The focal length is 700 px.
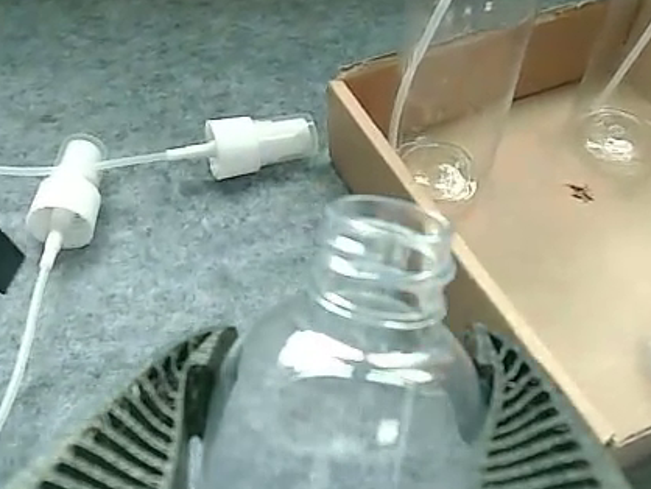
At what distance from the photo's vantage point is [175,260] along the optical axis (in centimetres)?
25.4

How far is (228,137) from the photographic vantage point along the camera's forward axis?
26.3 cm

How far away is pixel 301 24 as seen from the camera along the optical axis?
34.5cm

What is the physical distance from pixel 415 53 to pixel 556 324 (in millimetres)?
103

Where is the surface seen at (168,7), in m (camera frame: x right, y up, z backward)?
(-0.079, 0.121, -0.350)

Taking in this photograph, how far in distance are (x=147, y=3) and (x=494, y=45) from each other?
0.679 feet

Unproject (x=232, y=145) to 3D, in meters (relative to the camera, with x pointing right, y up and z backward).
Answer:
(-0.035, 0.037, -0.264)

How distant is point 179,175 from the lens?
280 mm

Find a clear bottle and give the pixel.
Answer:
(387, 299)

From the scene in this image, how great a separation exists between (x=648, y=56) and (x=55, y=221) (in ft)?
0.72

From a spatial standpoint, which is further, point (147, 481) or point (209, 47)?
point (209, 47)

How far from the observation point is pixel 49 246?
0.24m

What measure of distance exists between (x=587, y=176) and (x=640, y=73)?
45mm

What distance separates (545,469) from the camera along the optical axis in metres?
0.09

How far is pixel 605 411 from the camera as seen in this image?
223 millimetres

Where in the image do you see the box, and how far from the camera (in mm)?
(550, 299), 248 mm

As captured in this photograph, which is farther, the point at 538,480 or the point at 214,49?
the point at 214,49

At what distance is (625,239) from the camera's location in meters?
0.27

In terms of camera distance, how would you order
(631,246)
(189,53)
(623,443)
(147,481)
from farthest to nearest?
(189,53) > (631,246) > (623,443) > (147,481)
